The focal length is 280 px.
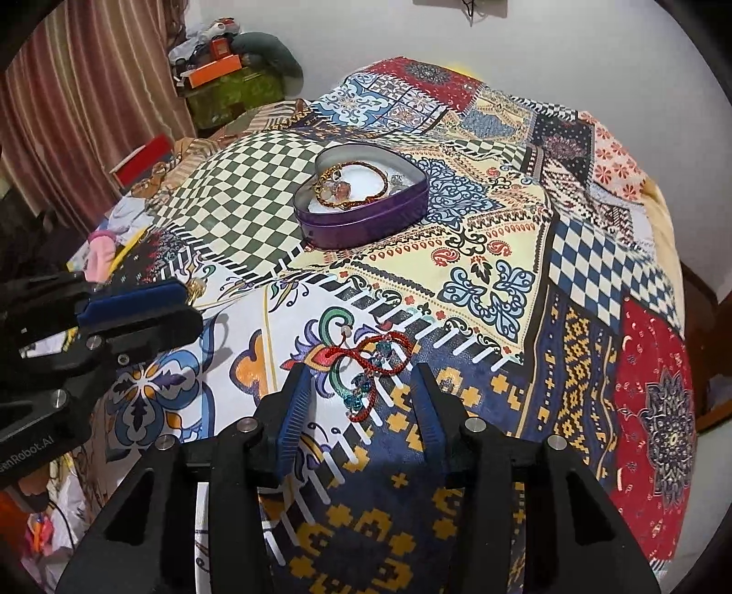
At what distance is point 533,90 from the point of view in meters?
0.795

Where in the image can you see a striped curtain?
(82,105)

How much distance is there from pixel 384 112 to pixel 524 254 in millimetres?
415

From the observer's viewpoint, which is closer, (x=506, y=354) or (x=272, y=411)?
(x=272, y=411)

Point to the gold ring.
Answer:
(197, 287)

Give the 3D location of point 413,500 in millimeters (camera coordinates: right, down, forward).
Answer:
(21, 74, 85)

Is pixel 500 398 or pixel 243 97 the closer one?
pixel 500 398

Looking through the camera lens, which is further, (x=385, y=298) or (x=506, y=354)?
(x=385, y=298)

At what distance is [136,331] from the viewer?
3.29 inches

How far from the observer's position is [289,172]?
0.860 ft

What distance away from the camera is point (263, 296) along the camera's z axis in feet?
0.502

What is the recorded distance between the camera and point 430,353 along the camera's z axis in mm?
125

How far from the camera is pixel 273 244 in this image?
218mm

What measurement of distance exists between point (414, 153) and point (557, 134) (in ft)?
1.482

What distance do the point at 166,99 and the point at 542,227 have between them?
1.951 meters

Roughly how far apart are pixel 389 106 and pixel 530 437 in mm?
538

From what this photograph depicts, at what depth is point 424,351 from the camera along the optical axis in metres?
0.126

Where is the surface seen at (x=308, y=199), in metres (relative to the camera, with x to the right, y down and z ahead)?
(-0.037, -0.080, 0.209)

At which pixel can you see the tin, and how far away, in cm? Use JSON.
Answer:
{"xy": [361, 196], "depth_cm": 20.4}

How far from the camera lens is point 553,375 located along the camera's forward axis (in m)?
0.118
